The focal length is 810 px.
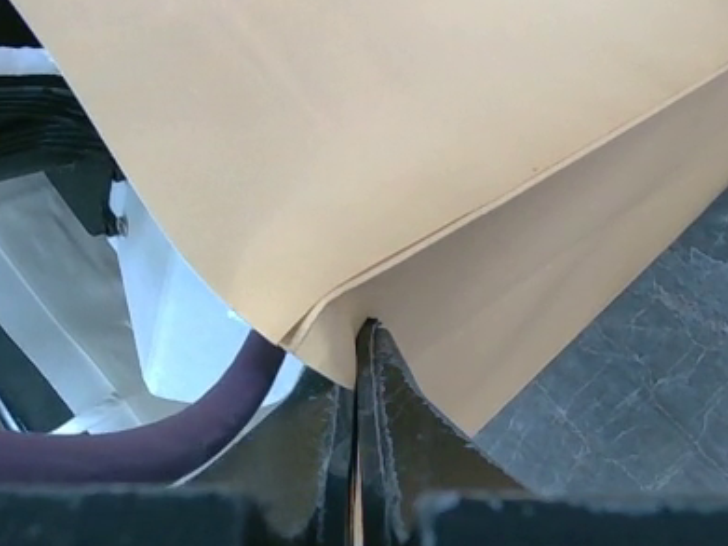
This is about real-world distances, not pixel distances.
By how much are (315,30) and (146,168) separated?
4.8cm

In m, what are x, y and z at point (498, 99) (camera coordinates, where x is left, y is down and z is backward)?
(-0.027, -0.035, -0.160)

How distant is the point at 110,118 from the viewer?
0.141 meters

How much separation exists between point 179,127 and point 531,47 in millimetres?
77

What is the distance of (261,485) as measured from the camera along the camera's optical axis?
0.079 m

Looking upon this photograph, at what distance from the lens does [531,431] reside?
359mm

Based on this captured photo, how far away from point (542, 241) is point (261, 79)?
0.218ft

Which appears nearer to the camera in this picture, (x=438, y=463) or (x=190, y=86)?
(x=438, y=463)

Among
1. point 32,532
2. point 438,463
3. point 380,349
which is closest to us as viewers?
point 32,532

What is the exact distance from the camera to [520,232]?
15.8cm

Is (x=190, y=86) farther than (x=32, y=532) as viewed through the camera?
Yes

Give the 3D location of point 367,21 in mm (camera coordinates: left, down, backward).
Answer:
(-1, -52, -166)

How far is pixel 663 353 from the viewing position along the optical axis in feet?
1.132

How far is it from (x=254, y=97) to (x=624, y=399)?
0.255m

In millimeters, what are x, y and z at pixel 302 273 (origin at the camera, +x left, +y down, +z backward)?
(10, 0, -129)

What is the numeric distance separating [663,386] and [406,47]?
0.236 metres

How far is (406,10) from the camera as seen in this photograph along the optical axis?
17.0 cm

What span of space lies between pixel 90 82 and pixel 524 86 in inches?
3.32

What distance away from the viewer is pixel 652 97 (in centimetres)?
16.9

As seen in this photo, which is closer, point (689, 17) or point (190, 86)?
point (190, 86)

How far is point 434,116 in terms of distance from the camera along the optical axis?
6.09 inches

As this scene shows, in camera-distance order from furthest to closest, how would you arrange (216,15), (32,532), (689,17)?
(689,17), (216,15), (32,532)

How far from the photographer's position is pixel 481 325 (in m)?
0.174
